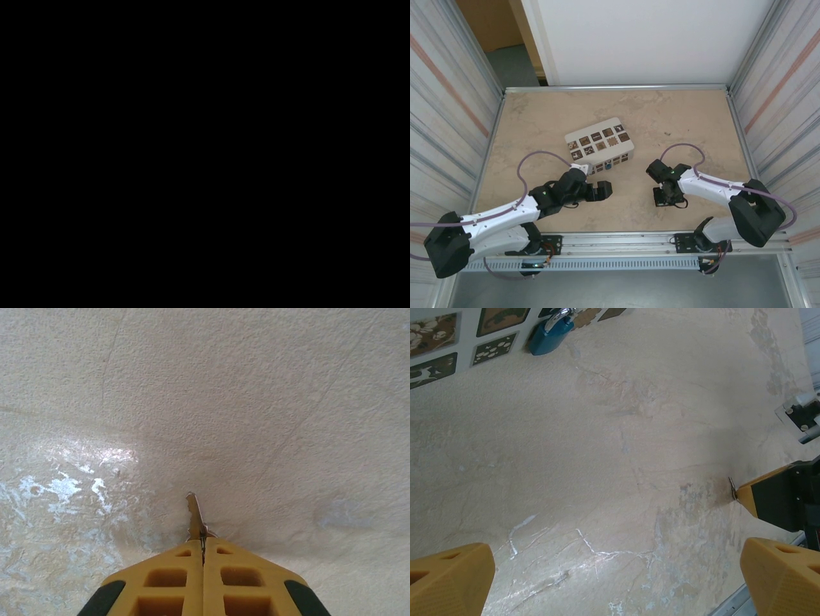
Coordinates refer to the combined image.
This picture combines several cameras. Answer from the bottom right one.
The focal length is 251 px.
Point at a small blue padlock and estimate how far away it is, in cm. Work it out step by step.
Location: (552, 334)
Endpoints: (543, 321), (562, 340)
Size in the image = sqrt((562 - 543)^2 + (340 - 321)^2) = 27 px
Real size ≈ 1.6 cm
Depth = focal length * real size / size in the image = 251 * 1.6 / 27 = 14.9 cm
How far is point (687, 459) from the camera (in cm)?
25.9
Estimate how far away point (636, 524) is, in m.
0.211
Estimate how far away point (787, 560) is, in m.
0.072
